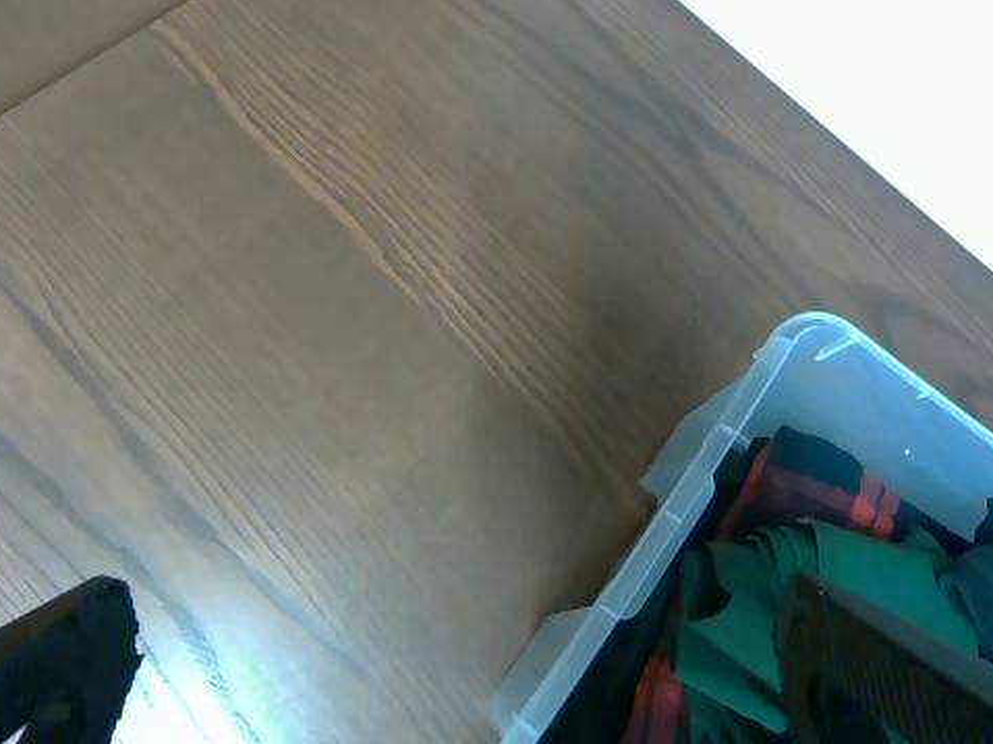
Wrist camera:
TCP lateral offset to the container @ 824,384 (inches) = right: 8.2
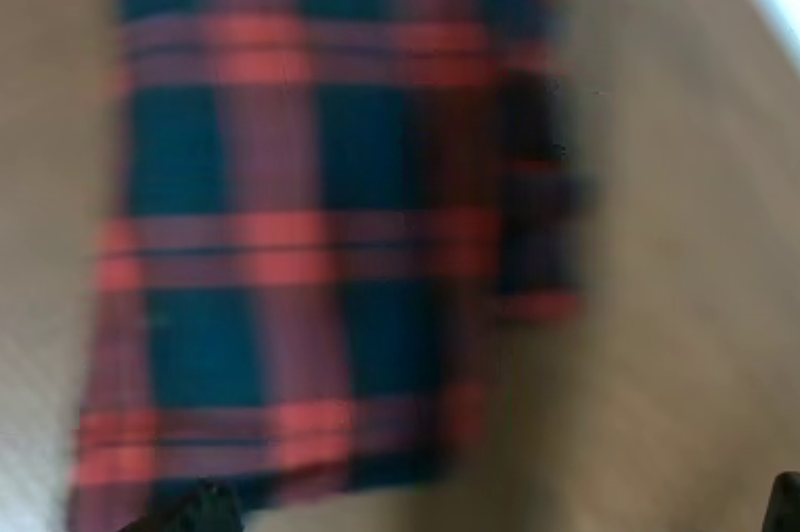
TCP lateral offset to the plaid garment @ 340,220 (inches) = left: 2.4
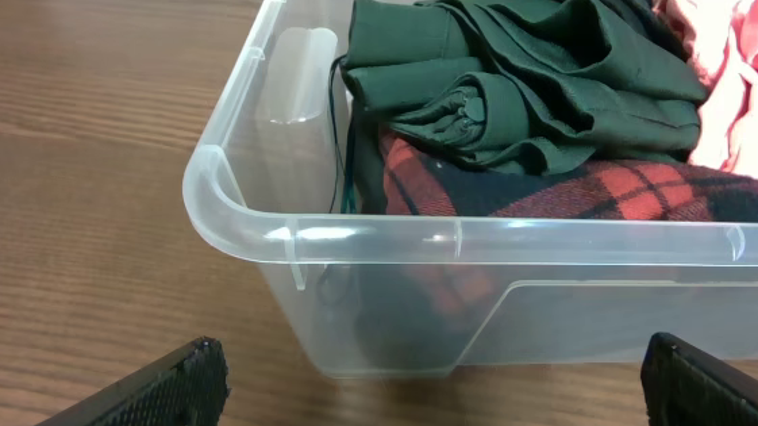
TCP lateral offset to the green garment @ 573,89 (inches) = right: 2.1
